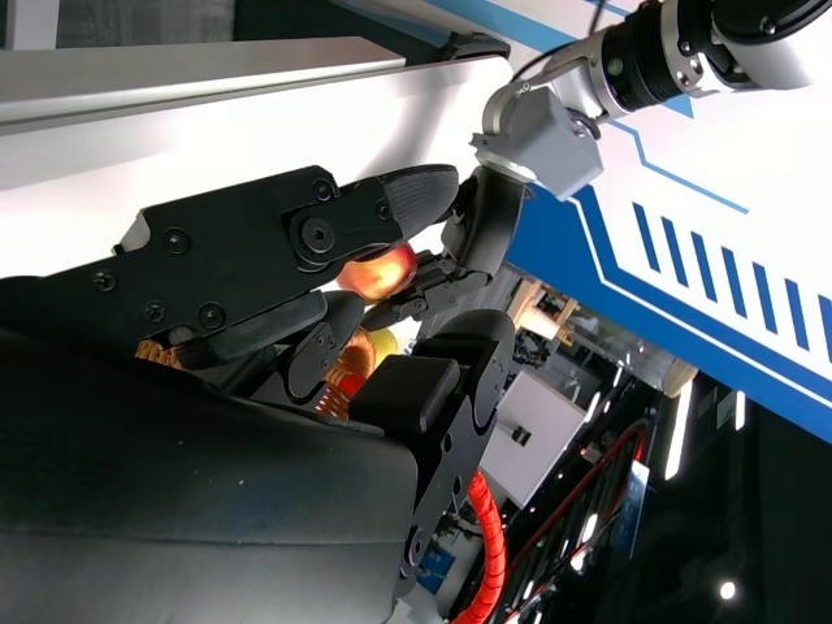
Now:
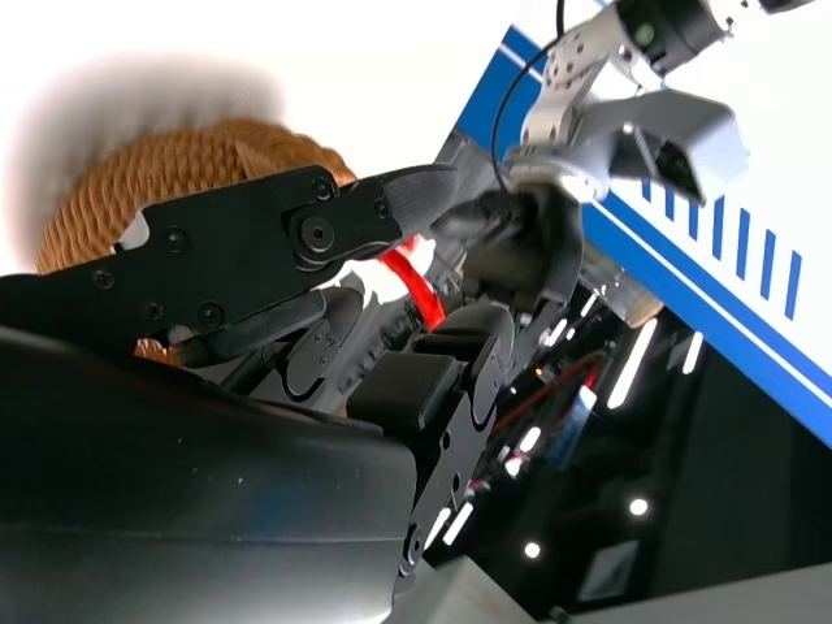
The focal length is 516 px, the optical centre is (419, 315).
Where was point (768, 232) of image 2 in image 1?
[788, 280]
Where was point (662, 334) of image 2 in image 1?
[701, 395]
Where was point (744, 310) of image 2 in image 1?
[784, 362]
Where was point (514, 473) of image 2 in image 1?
[579, 568]
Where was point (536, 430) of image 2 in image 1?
[593, 517]
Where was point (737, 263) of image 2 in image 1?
[765, 317]
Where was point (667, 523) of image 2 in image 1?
[765, 604]
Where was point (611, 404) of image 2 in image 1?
[667, 476]
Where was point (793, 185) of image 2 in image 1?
[800, 232]
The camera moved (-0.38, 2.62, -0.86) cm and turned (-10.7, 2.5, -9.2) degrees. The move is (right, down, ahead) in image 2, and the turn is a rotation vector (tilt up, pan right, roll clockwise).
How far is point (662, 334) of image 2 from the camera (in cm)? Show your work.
Match in image 1: (701, 395)
Lens distortion: small
Without the rotation = (701, 395) rotated by (10.7, -2.5, 9.2) degrees = (659, 338)
Shift in y = 338 − 334 = 4 px, too small to triangulate
Depth by eye ≈ 467.3 cm
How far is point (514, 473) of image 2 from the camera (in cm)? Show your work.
Match in image 1: (579, 568)
Lens distortion: small
Without the rotation = (579, 568) rotated by (10.7, -2.5, 9.2) degrees = (513, 474)
Shift in x = 513 − 514 = -1 px, too small to triangulate
Depth by eye ≈ 425.9 cm
